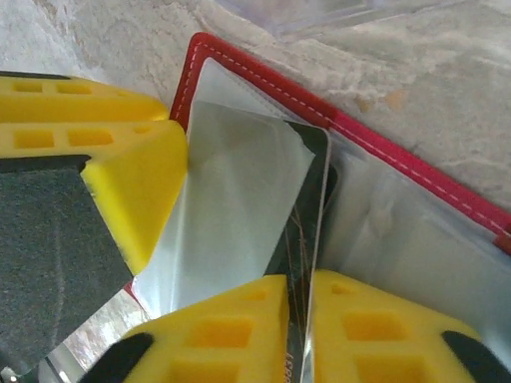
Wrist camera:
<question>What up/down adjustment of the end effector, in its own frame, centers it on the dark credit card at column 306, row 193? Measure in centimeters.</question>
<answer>up by 2</answer>
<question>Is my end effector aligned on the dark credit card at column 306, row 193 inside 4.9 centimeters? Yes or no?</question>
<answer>Yes.</answer>
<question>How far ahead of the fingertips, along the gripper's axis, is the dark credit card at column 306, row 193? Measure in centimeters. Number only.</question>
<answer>1</answer>
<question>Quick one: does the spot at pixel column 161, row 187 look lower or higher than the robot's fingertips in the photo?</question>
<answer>Higher.</answer>
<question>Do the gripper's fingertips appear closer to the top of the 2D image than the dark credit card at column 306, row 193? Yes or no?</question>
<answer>No.</answer>
